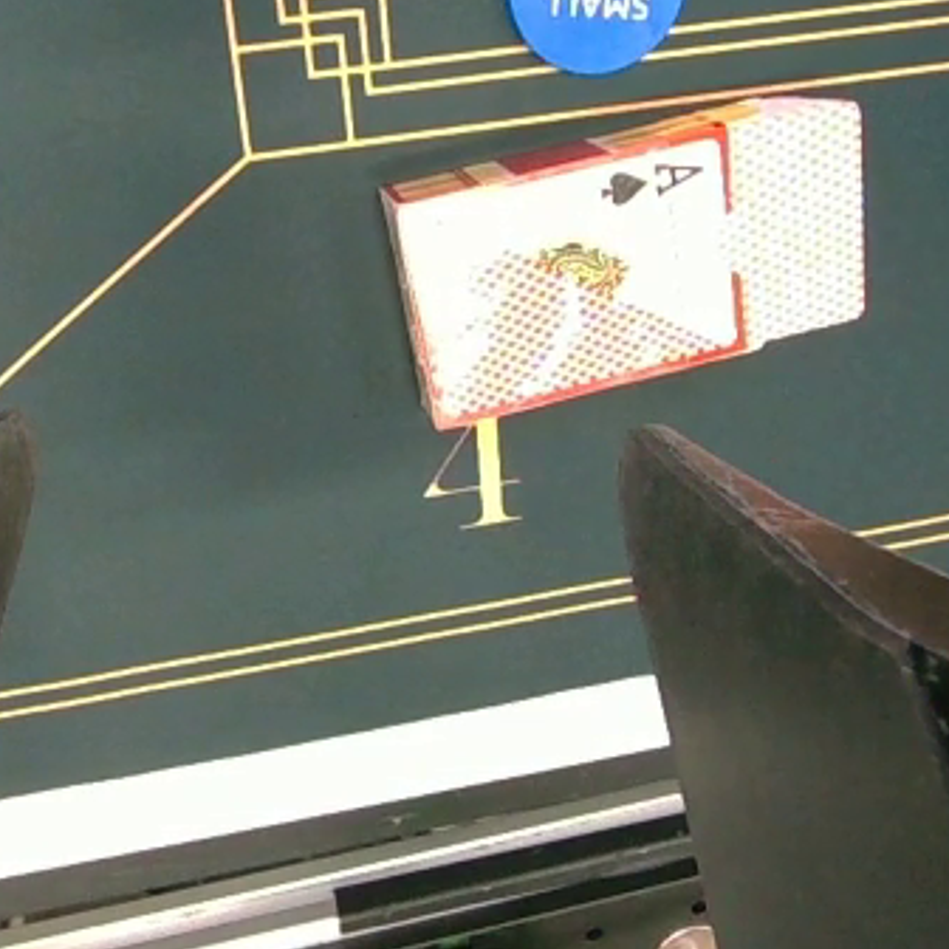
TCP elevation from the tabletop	16 centimeters.
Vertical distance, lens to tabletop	29 centimeters.
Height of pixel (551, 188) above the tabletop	2 centimeters.
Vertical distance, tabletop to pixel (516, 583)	0 centimeters.
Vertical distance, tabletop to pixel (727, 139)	2 centimeters.
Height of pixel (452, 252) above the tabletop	2 centimeters.
